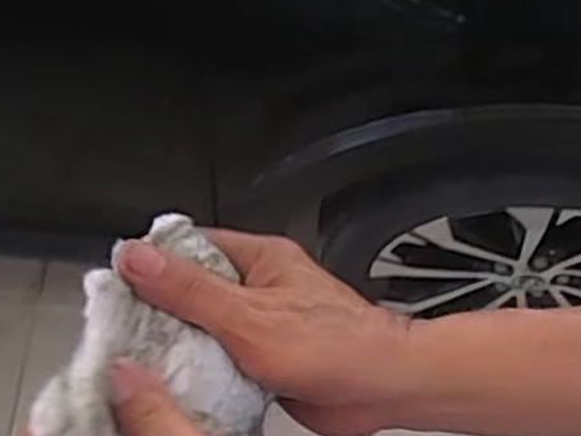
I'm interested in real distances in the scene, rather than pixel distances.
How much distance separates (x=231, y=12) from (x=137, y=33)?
0.12 metres

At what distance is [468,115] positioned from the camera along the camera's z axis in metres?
0.85

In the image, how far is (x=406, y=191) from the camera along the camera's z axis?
3.311 ft

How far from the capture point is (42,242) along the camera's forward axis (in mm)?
1274

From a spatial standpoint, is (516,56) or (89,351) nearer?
(89,351)

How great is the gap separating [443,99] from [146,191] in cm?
44.7

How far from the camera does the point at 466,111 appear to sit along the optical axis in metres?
0.84

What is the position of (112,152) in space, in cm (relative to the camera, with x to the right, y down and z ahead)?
(-21.0, -7.6, 108.5)

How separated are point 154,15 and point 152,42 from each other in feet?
0.14

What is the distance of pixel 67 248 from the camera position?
50.28 inches

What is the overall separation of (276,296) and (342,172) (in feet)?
2.01

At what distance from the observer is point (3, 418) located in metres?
1.42

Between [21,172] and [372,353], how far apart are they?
88.8 centimetres

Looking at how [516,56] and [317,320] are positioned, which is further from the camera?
[516,56]

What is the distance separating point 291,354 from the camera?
14.15 inches

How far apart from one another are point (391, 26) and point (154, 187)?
1.425 feet

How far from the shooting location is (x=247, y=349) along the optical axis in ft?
1.20

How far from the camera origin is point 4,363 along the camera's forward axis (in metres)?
1.48

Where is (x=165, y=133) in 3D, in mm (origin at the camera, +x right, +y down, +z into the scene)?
(-141, -94, 1032)

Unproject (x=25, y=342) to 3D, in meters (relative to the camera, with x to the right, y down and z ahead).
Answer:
(-0.441, 0.215, 1.496)
